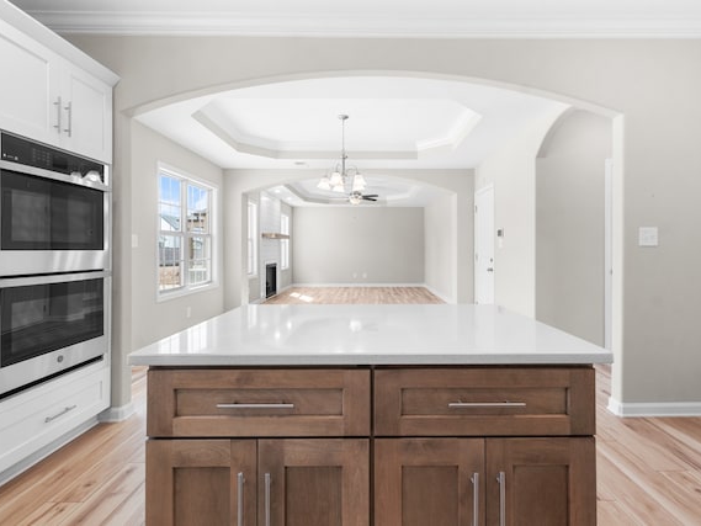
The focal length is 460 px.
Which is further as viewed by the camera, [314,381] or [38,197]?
[38,197]

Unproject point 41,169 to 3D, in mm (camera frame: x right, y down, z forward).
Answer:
(-1495, -454, 2288)

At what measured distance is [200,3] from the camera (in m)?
2.77

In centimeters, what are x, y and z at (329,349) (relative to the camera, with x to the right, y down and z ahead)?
(-5, 23, 122)

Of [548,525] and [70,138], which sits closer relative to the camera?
[548,525]

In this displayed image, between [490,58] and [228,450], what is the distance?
279cm

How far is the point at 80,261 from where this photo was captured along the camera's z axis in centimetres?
261

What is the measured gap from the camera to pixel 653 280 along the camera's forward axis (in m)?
2.96

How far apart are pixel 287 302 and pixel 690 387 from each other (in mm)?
7226

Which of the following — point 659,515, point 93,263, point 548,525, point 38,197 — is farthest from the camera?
point 93,263

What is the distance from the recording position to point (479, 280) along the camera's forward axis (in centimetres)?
687

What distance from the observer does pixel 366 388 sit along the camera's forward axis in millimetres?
1199

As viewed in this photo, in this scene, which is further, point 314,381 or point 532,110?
point 532,110

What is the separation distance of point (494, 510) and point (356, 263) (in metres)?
12.1

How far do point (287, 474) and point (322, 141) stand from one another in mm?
5525

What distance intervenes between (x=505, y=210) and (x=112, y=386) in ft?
14.4

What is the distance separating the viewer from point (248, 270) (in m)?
8.04

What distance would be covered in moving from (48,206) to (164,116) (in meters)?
2.43

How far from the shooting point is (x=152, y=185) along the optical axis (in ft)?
16.1

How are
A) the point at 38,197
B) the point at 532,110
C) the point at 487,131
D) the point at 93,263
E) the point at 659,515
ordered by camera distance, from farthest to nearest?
the point at 487,131 → the point at 532,110 → the point at 93,263 → the point at 38,197 → the point at 659,515

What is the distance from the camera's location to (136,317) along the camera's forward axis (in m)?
4.64

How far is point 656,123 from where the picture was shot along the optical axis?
2940 mm

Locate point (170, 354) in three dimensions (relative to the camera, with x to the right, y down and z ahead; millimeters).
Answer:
(-454, 231, 1182)
